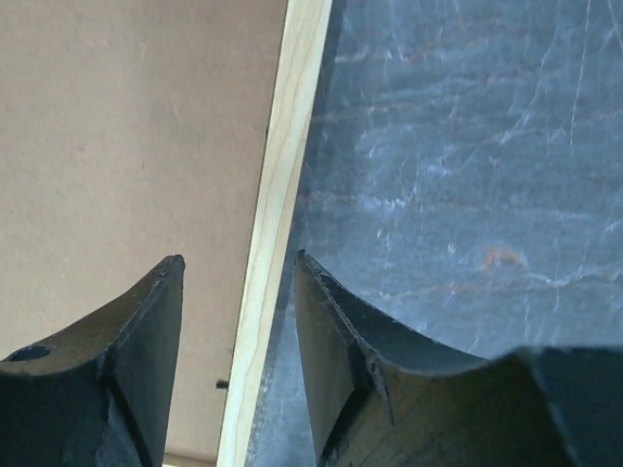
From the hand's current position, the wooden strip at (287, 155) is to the right.
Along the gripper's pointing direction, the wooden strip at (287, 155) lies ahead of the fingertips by 5.8 cm.
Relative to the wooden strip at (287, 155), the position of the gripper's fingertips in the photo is lower.
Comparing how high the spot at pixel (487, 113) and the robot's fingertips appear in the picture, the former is higher.
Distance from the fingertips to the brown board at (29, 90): 11.9 cm.
